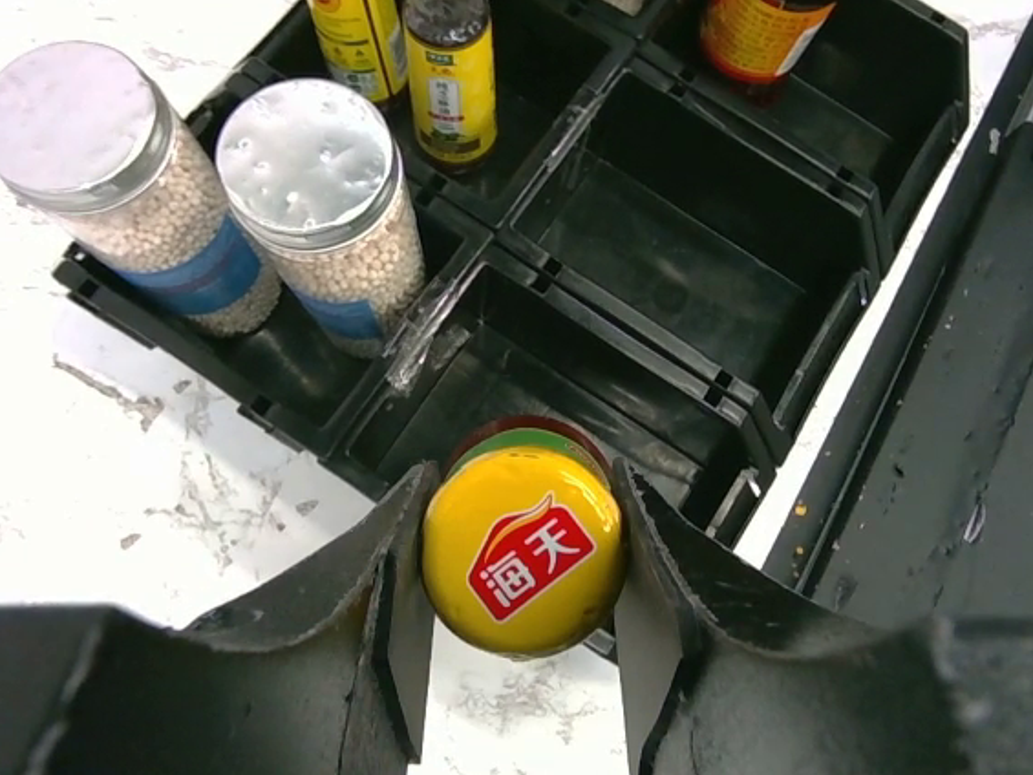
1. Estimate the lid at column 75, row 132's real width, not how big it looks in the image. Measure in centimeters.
6 cm
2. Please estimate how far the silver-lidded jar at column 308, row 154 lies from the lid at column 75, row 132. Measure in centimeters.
Around 8 cm.
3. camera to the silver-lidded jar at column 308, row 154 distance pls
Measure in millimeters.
Maybe 232 mm.
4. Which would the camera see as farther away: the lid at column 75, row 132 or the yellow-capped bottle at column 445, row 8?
The yellow-capped bottle is further away.
